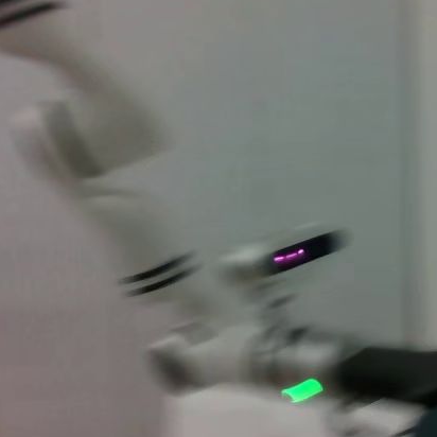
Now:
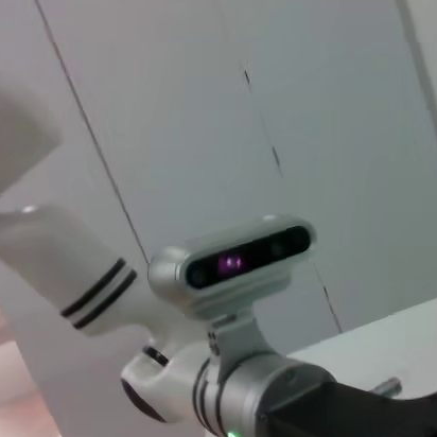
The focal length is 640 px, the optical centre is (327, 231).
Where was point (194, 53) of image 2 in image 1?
[243, 67]
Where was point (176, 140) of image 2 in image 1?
[200, 135]
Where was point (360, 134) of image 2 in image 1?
[361, 185]
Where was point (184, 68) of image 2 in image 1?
[230, 76]
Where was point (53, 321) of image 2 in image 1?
[23, 256]
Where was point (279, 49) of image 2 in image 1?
[318, 90]
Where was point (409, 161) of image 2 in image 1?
[394, 223]
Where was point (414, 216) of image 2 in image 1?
[382, 271]
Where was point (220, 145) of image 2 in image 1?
[236, 153]
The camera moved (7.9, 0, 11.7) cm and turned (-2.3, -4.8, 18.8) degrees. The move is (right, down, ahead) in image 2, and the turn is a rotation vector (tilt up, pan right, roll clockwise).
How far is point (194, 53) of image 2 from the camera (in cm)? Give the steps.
Same point in image 1: (243, 67)
Lens distortion: small
With the camera's turn undone = (243, 67) rotated by (2.3, 4.8, -18.8) degrees = (243, 69)
Disparity in x = 243 − 194 = 49 px
Pixels from centre = 243 − 327 = -84 px
Depth = (focal length × move right − pixels from centre × move ahead) / disparity = (640 × 7.9 − (-84) × 11.7) / 49 = (5056 − (-982.8)) / 49 = 6038.8 / 49 = 123.2 cm
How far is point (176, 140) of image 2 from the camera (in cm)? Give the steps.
Same point in image 1: (200, 135)
Lens distortion: small
With the camera's turn undone = (200, 135) rotated by (2.3, 4.8, -18.8) degrees = (226, 148)
Disparity in x = 226 − 176 = 50 px
Pixels from centre = 226 − 327 = -101 px
Depth = (focal length × move right − pixels from centre × move ahead) / disparity = (640 × 7.9 − (-101) × 11.7) / 50 = (5056 − (-1181.7)) / 50 = 6237.7 / 50 = 124.8 cm
